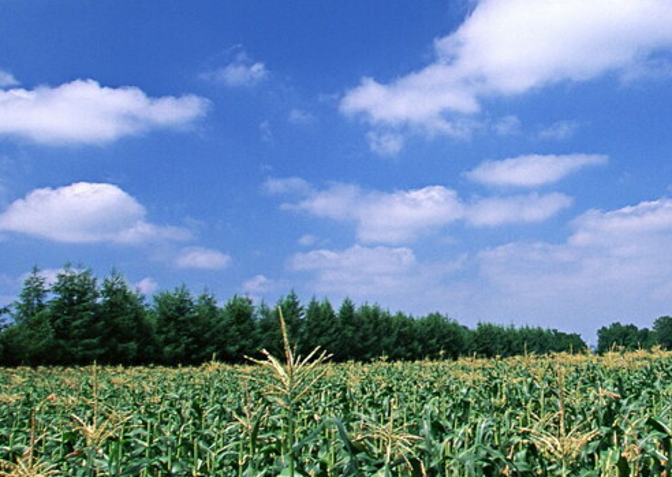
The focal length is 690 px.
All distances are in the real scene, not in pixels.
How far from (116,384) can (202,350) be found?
57.3m

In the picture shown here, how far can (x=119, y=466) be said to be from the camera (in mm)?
6901

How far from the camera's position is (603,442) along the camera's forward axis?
671cm

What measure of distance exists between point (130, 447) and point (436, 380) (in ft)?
34.5

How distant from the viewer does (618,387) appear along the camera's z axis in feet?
45.5

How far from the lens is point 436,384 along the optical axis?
16917 millimetres

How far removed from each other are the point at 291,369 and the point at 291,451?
0.67 m

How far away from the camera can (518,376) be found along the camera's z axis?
15481 millimetres

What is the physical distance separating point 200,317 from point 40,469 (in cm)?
7092

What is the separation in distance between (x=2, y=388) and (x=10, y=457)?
1332 cm

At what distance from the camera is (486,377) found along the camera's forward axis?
56.3 feet

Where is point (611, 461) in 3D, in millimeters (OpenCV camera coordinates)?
(2259, 1796, 5400)

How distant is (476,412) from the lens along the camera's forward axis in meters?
11.0

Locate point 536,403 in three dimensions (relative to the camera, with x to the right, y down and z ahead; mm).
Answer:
(3444, 2759, 11349)

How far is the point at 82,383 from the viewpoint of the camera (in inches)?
677

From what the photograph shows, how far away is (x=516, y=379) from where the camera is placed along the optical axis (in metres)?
14.7

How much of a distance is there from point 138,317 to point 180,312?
5.27 metres

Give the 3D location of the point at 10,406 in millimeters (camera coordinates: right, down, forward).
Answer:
(-5864, 3086, 14772)
